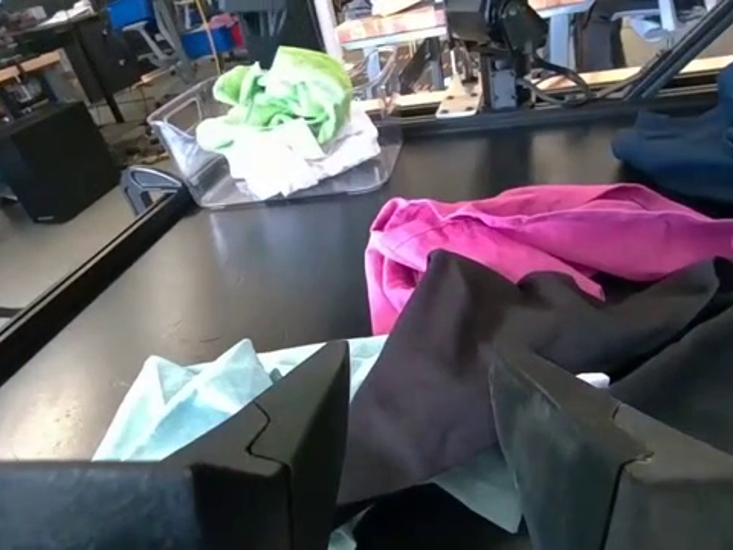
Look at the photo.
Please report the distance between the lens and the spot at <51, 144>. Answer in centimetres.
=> The spot at <51, 144> sits about 318.8 cm away.
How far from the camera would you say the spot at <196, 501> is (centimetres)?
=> It's roughly 3.5 cm from the lens.
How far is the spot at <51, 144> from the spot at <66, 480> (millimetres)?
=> My estimate is 3820 mm.
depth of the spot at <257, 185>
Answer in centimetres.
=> Maybe 54.2 cm.
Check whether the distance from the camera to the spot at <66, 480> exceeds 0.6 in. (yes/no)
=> yes
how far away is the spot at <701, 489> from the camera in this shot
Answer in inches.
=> Roughly 1.8 in.
